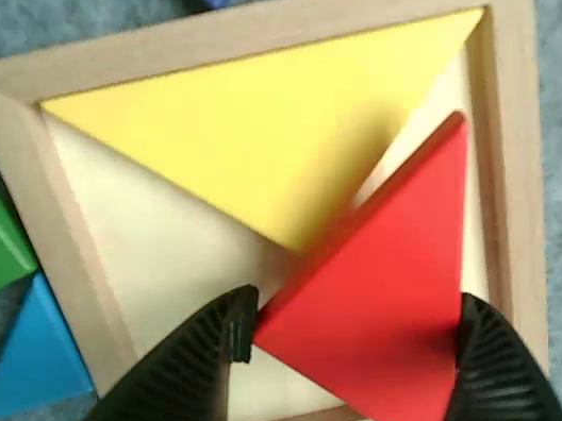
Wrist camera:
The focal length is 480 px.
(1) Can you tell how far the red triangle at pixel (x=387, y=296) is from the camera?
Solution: Depth: 10.1cm.
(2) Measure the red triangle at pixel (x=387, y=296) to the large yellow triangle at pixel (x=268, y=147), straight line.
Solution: Looks like 4.4cm.
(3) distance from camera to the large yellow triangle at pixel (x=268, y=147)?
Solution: Looks like 11.3cm.
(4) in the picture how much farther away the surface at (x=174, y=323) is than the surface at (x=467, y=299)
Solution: The surface at (x=174, y=323) sits 2.4cm further back.
